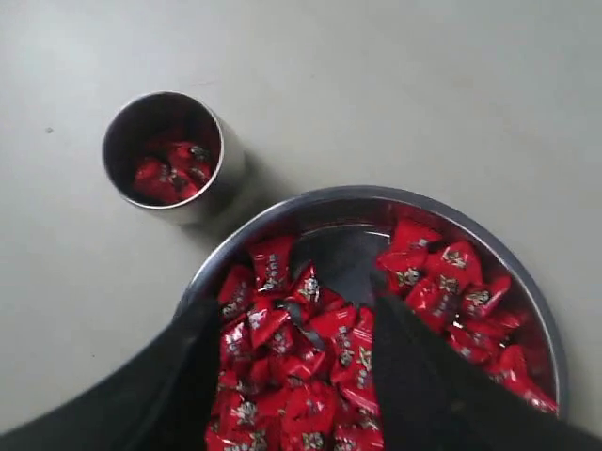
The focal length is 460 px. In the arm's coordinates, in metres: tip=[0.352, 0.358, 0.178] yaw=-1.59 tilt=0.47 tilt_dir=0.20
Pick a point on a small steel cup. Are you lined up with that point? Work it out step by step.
Small steel cup: pixel (153, 115)
Where the gripper would land: (322, 283)
Gap right in the picture ≈ -0.098 m
Gap up in the picture ≈ 0.096 m
Picture right, in the arm's axes = (cos(yaw), sin(yaw)) = (cos(-1.59), sin(-1.59)) = (-0.019, -1.000)
Picture up, in the arm's axes = (-sin(yaw), cos(yaw)) = (1.000, -0.019)
Move = gap right × picture right + gap up × picture up = -0.098 × (-0.019, -1.000) + 0.096 × (1.000, -0.019) = (0.098, 0.096) m
Goal = tip + move = (0.352, 0.358) + (0.098, 0.096) = (0.450, 0.454) m
Length of the move = √(0.098² + 0.096²) = 0.137 m
Lined up (within 0.02 m)? 0.137 ≥ 0.02, so no
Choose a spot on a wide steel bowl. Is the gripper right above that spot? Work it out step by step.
Wide steel bowl: pixel (341, 225)
Where the gripper would land: (322, 283)
Gap right in the picture ≈ 0.011 m
Gap up in the picture ≈ 0.038 m
Picture right, in the arm's axes = (cos(yaw), sin(yaw)) = (cos(-1.59), sin(-1.59)) = (-0.019, -1.000)
Picture up, in the arm's axes = (-sin(yaw), cos(yaw)) = (1.000, -0.019)
Move = gap right × picture right + gap up × picture up = 0.011 × (-0.019, -1.000) + 0.038 × (1.000, -0.019) = (0.038, -0.012) m
Goal = tip + move = (0.352, 0.358) + (0.038, -0.012) = (0.390, 0.346) m
Length of the move = √(0.038² + (-0.012)²) = 0.040 m
Lined up (within 0.02 m)? 0.040 ≥ 0.02, so no
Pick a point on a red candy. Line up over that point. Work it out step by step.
Red candy: pixel (270, 254)
Where the gripper would land: (322, 283)
Gap right in the picture ≈ -0.033 m
Gap up in the picture ≈ 0.017 m
Picture right, in the arm's axes = (cos(yaw), sin(yaw)) = (cos(-1.59), sin(-1.59)) = (-0.019, -1.000)
Picture up, in the arm's axes = (-sin(yaw), cos(yaw)) = (1.000, -0.019)
Move = gap right × picture right + gap up × picture up = -0.033 × (-0.019, -1.000) + 0.017 × (1.000, -0.019) = (0.018, 0.033) m
Goal = tip + move = (0.352, 0.358) + (0.018, 0.033) = (0.370, 0.391) m
Length of the move = √(0.018² + 0.033²) = 0.038 m
Lined up before moving (within 0.02 m)? 0.038 ≥ 0.02, so no
